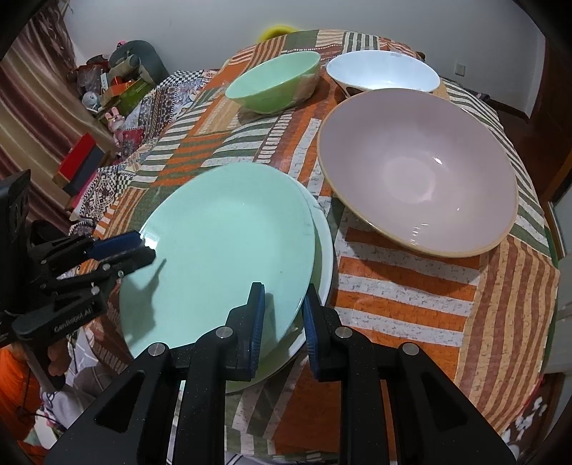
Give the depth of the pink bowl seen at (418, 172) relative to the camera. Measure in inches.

The camera is 6.4 in from the pink bowl seen at (418, 172).

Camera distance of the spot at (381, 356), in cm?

Maybe 6.7 cm.

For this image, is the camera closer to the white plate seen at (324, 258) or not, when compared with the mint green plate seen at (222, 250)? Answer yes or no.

yes

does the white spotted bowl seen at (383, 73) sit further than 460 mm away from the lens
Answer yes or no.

no

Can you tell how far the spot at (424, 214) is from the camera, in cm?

14.5 cm or so.

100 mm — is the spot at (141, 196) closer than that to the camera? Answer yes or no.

no

